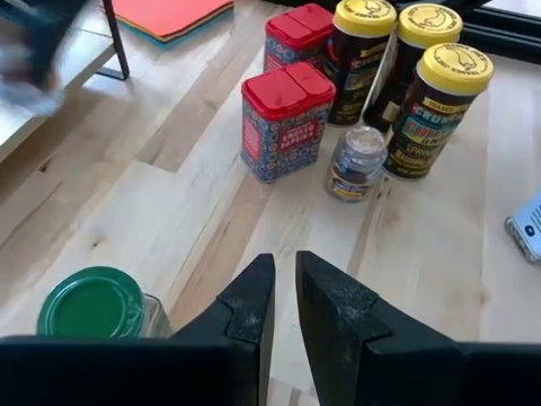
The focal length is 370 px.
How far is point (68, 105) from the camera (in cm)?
38.2
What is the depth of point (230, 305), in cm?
7.2
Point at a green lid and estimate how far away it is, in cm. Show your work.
Pixel: (92, 303)
Edge pixels: (44, 302), (142, 302)
Apparent size = 142 - 44 = 98 px
Actual size ~ 4.1 cm
Distance = focal length * actual size / apparent size = 370 * 4.1 / 98 = 15.5 cm
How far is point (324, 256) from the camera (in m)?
0.289
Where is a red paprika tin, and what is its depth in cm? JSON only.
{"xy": [287, 95], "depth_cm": 27.4}
